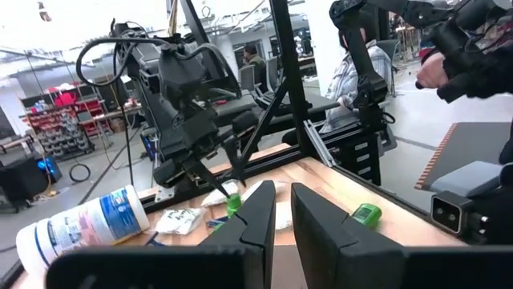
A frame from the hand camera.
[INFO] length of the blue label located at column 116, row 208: 92 mm
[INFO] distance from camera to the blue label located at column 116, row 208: 526 mm
